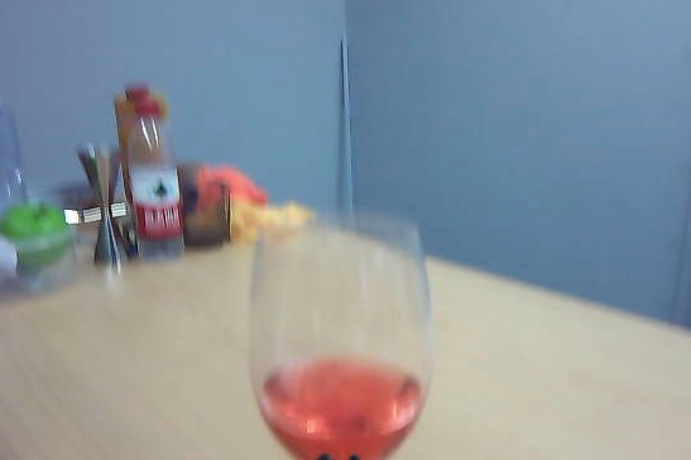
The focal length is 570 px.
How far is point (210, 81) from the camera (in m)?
2.159
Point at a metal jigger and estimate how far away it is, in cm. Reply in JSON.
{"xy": [100, 163], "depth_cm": 91.0}
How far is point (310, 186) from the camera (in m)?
2.600
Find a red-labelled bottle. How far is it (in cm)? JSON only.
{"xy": [153, 169], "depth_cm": 92.7}
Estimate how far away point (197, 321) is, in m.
0.713
